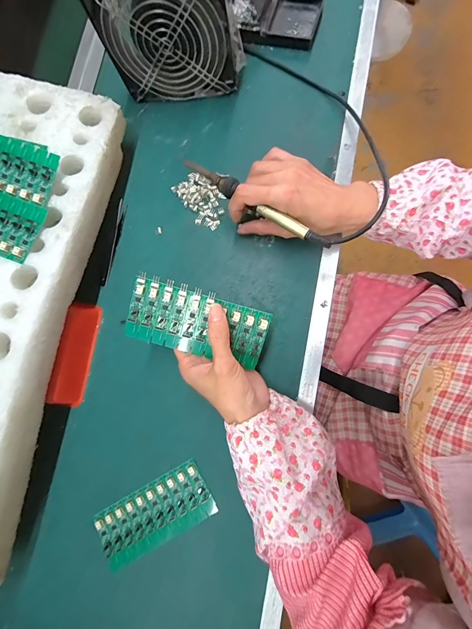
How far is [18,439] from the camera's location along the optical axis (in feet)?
0.932

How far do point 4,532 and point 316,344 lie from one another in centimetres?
38.0

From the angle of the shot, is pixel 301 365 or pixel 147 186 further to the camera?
pixel 147 186

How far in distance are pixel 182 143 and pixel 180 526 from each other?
48.2cm

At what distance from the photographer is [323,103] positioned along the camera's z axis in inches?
14.95

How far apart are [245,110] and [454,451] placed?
1.481ft

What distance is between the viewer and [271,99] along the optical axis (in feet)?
1.291

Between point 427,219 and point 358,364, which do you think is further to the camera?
point 358,364

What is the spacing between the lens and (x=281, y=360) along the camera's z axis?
33.8cm

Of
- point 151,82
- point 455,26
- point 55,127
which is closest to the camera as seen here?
point 55,127

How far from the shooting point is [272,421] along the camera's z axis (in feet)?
0.887

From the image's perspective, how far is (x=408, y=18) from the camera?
1201 mm

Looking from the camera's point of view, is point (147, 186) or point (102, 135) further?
point (147, 186)

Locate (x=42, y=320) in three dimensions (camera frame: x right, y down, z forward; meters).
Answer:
(-0.194, 0.006, 0.287)

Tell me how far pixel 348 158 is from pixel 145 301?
30.6cm

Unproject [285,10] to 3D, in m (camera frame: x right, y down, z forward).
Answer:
(0.069, -0.419, 0.395)

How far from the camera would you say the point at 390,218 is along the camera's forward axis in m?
0.295

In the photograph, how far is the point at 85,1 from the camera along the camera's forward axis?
0.298 meters

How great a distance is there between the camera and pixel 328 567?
249 millimetres

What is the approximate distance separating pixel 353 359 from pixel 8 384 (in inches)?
17.45

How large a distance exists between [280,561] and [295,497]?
2.45 inches

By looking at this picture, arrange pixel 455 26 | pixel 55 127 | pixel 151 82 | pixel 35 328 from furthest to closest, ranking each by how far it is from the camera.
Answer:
pixel 455 26, pixel 151 82, pixel 55 127, pixel 35 328

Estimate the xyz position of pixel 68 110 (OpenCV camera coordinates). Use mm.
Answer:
(-198, -240, 337)
